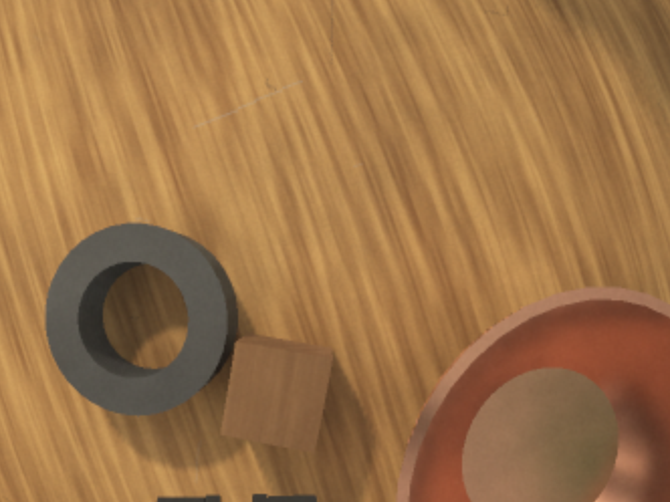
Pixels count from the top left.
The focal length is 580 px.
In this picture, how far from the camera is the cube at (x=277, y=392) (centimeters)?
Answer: 14.2
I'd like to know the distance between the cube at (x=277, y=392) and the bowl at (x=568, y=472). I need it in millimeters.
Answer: 96
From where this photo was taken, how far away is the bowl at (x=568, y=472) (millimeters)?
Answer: 163
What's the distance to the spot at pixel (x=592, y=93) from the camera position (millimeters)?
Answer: 174
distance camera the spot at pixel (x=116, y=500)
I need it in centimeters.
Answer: 16.4
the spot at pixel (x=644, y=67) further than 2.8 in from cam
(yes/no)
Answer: yes
